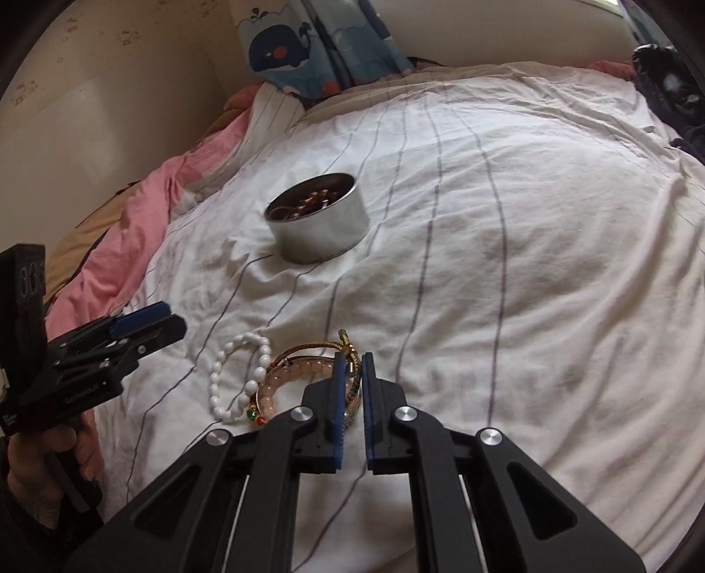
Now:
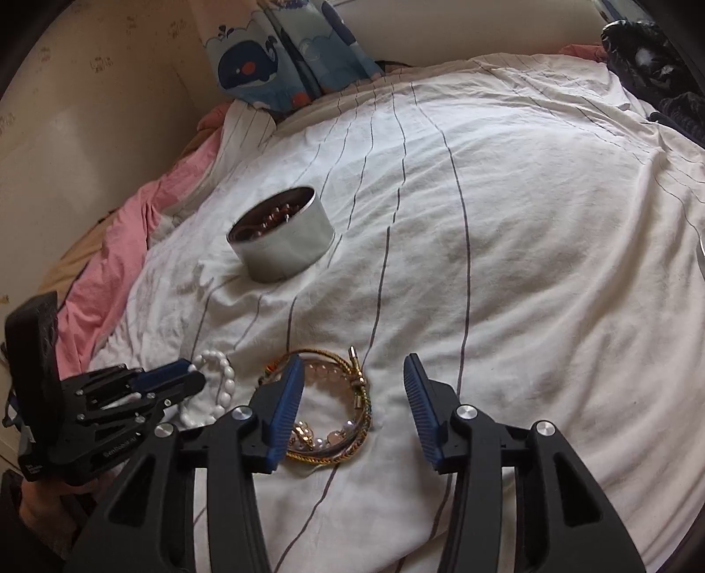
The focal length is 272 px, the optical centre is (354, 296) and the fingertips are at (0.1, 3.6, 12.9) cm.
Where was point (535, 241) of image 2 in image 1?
[564, 248]
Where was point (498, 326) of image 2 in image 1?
[529, 321]
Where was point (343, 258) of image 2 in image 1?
[387, 246]
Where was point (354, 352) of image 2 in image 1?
[394, 335]
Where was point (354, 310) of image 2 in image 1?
[396, 295]
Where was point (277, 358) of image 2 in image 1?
[316, 337]
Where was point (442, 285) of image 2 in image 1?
[480, 280]
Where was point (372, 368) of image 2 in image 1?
[412, 351]
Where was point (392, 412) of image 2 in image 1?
[431, 393]
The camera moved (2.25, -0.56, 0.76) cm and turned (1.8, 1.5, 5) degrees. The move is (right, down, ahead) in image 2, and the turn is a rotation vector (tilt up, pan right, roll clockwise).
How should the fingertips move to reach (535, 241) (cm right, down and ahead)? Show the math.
Match in image 1: (564, 248)
Lens distortion: too large to triangulate
Depth by eye: about 13.5 cm
Right of the camera: about 10.9 cm
Down from the camera: about -3.3 cm
Offset = (right, down, depth) - fingertips = (10.9, -3.3, 13.5) - (0.1, 3.6, 12.9) = (10.8, -6.9, 0.6) cm
Is that point where the fingertips would close? no
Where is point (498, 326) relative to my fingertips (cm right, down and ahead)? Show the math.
Match in image 1: (529, 321)
Lens distortion: too large to triangulate
Depth by eye: about 12.5 cm
Right of the camera: about 7.4 cm
Down from the camera: about 1.6 cm
Offset = (right, down, depth) - fingertips = (7.4, 1.6, 12.5) - (0.1, 3.6, 12.9) = (7.3, -2.0, -0.4) cm
Is that point where the fingertips would close? no
